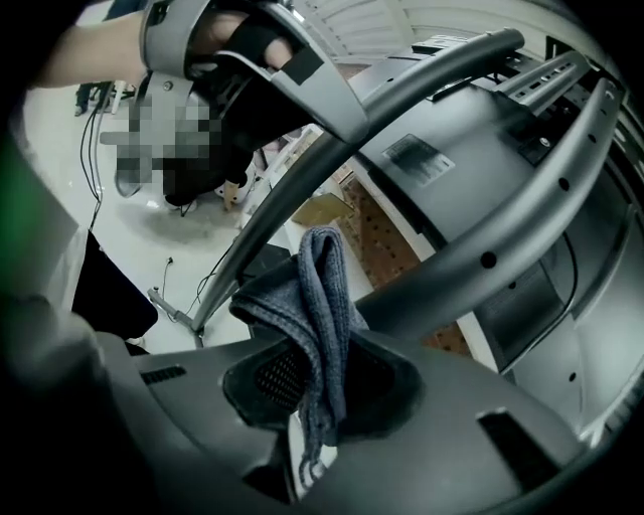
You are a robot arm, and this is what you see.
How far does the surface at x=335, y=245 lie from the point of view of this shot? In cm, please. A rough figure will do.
8 centimeters
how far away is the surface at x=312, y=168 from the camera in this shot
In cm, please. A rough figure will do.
19 centimeters
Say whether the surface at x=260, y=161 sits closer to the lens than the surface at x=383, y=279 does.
no
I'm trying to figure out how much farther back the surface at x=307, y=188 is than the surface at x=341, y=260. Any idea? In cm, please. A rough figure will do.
14 centimeters
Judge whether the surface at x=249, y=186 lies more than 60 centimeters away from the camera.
yes
